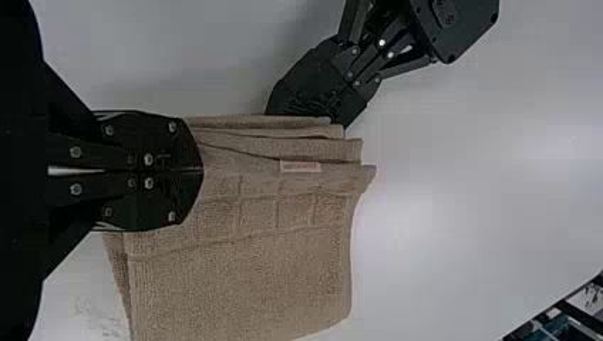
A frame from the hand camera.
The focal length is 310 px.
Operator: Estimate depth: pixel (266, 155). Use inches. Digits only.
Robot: 8.2
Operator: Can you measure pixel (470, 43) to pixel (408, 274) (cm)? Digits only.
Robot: 26.1
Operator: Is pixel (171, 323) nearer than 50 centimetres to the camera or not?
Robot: yes
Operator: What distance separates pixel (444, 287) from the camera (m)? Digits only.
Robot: 0.392
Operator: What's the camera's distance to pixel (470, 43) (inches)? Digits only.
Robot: 7.9
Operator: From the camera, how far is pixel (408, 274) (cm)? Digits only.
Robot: 36.0
